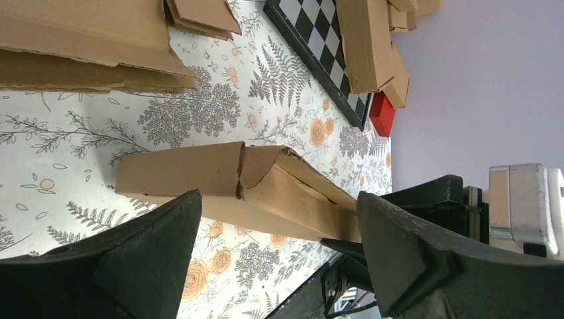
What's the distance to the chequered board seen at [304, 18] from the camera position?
39.1 cm

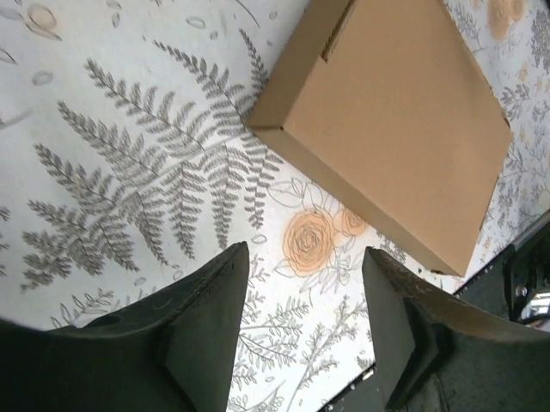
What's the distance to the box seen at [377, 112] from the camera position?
20.2 cm

